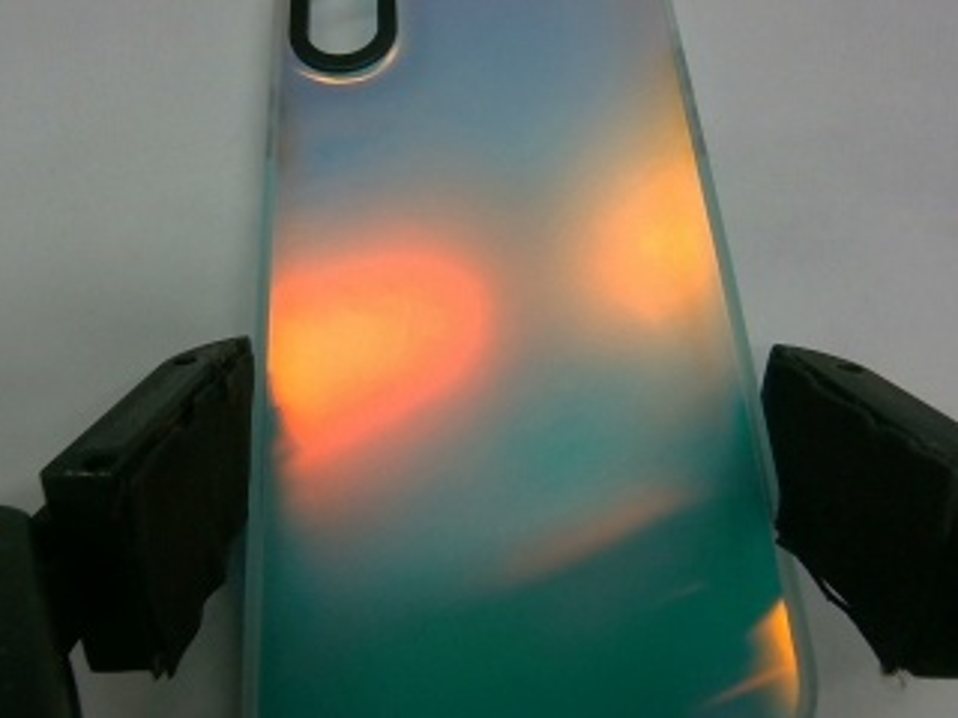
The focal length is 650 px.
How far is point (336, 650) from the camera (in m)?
0.076
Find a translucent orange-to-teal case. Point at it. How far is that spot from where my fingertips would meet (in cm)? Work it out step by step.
Where the fingertips would meet: at (505, 397), depth: about 11.2 cm
Translucent orange-to-teal case: at (513, 563), depth: about 8.0 cm
Forward = object depth - fingertip depth = 8.0 - 11.2 = -3.2 cm
Right of the fingertips: about -0.2 cm
Down from the fingertips: about 1.9 cm
Total distance = sqrt(forward^2 + right^2 + down^2) = sqrt((-3.2)^2 + (-0.2)^2 + 1.9^2) = 3.7 cm
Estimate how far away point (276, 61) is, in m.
0.110
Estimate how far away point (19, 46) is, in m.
0.121
